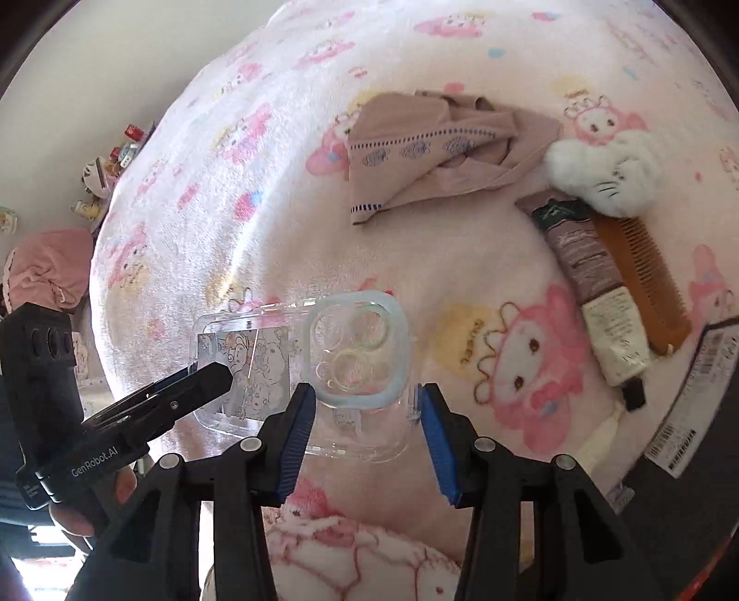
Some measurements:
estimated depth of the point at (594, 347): 11.6 centimetres
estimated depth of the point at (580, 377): 12.0 centimetres
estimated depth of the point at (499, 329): 14.1 centimetres
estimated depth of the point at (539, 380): 12.9 centimetres
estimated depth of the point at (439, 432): 8.6 centimetres
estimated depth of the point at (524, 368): 13.3 centimetres
